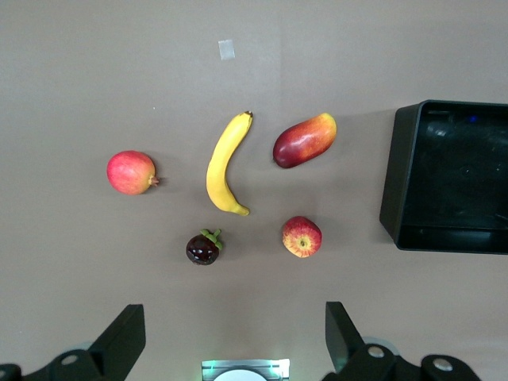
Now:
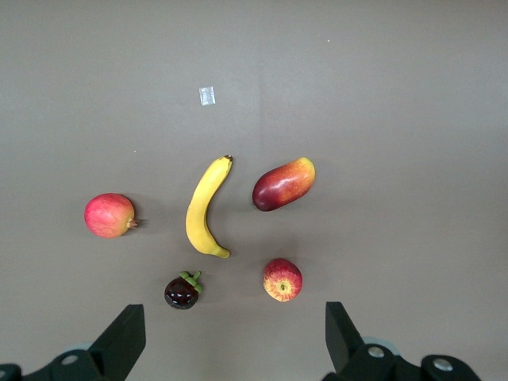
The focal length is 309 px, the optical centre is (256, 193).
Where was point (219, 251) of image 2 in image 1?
[239, 209]
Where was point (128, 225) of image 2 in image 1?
[150, 181]
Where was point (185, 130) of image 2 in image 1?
[204, 86]
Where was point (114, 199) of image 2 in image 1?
[136, 156]
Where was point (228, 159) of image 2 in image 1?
[249, 115]
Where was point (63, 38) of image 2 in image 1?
out of view
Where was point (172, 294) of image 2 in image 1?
[194, 250]
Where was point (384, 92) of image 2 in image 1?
[410, 43]
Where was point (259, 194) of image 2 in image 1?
[280, 151]
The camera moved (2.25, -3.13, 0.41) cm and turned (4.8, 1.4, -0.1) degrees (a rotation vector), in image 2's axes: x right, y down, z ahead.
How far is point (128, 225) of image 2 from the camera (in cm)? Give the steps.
Match in image 1: (150, 181)
Lens distortion: small
Without the rotation = (150, 181) rotated by (-4.8, -1.4, 0.1) degrees = (141, 207)
Disparity in y = 207 − 225 = -18 px
Pixels from centre = 207 − 193 = 14 px
Depth = (focal length × move down − pixels from centre × move ahead) / disparity = (309 × (-3.13) − 14 × 0.41) / (-18) = (-967.17 − 5.74) / (-18) = -972.91 / (-18) = 54.1 cm
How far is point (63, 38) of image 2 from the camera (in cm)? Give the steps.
Match in image 1: out of view, so can't triangulate
Depth ≈ 51.3 cm
